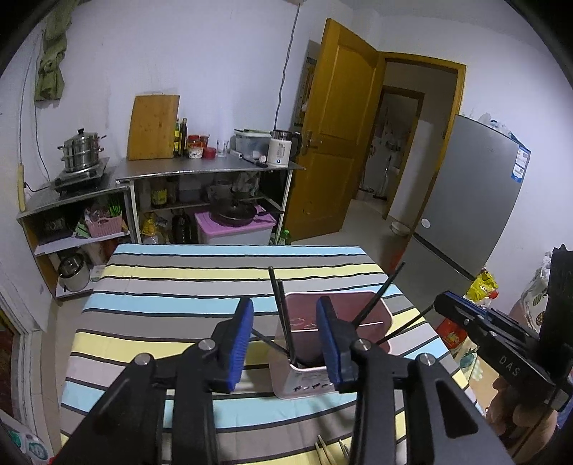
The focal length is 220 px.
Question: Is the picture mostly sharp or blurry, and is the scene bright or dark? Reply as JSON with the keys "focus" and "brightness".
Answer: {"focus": "sharp", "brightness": "bright"}

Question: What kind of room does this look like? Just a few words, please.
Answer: A kitchen

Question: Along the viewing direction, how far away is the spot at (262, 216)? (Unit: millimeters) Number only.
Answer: 1599

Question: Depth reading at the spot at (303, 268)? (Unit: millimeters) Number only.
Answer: 560

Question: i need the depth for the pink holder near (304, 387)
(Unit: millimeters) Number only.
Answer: 262

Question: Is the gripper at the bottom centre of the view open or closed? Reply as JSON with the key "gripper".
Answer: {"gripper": "open"}

